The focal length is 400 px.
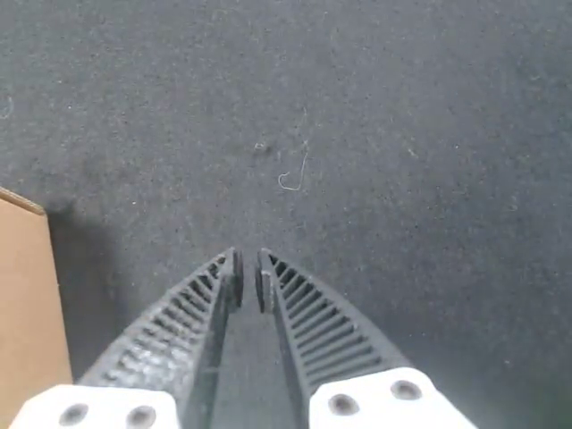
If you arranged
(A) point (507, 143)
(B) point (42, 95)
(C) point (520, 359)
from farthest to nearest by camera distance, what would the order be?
1. (B) point (42, 95)
2. (A) point (507, 143)
3. (C) point (520, 359)

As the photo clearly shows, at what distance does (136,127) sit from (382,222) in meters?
0.127

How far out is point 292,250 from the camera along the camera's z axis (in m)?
0.175

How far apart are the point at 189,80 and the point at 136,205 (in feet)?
0.223

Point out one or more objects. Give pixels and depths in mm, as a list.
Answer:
- cardboard box [27,296]: 158 mm

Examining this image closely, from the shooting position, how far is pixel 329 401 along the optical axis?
76mm

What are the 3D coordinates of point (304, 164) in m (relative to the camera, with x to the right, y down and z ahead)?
(0.011, -0.020, 0.185)

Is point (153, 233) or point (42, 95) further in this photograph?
point (42, 95)

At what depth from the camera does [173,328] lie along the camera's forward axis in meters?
0.096

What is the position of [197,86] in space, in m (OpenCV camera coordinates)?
(-0.042, -0.061, 0.203)

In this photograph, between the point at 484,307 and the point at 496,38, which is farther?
the point at 496,38

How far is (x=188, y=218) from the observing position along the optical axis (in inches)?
7.27

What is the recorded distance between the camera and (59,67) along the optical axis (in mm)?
218

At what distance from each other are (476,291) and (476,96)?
0.285 ft

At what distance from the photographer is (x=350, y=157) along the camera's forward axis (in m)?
0.183

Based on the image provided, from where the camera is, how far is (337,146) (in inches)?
7.29

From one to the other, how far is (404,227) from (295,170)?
5.4 cm

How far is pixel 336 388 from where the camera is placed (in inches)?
3.09
